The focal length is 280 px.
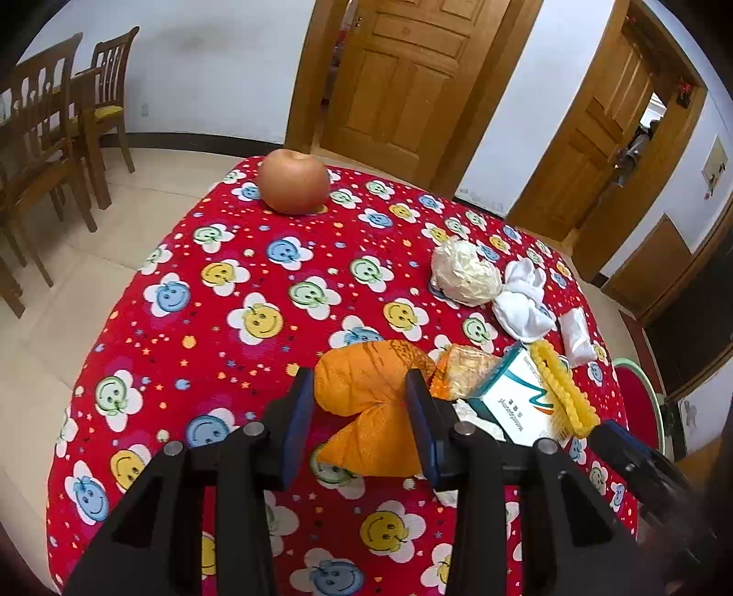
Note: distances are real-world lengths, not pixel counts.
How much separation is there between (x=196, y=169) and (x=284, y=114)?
577 millimetres

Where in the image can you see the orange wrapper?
(367,413)

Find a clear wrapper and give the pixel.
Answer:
[467,372]

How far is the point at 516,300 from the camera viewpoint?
231mm

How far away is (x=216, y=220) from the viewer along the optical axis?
237 mm

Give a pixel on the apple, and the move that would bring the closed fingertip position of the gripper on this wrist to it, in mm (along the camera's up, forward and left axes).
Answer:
[293, 187], offset (145, 114, 65)

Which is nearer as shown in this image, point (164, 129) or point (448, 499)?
point (448, 499)

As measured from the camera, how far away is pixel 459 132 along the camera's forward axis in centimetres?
124.4

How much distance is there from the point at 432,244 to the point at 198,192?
129.9 centimetres

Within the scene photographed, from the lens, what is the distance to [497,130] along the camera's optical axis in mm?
1099

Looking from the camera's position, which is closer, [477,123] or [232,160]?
[477,123]

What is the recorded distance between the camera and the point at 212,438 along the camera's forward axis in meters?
0.129

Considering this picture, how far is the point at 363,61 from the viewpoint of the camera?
1177mm

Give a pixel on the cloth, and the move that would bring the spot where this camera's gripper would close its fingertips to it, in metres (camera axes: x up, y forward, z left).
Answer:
(206, 321), offset (0.023, 0.043, 0.108)

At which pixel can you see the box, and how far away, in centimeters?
(518, 399), 15.6 centimeters

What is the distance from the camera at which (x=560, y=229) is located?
181.0 centimetres

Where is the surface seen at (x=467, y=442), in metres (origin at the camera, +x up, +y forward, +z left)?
(-0.039, 0.068, -0.029)

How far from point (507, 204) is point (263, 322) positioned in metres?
1.632

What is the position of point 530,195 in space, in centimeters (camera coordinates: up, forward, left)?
(62.2, 132.7, -95.9)

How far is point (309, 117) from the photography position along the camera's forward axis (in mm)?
1287

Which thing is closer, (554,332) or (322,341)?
(322,341)

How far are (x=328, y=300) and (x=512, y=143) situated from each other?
1.460 meters
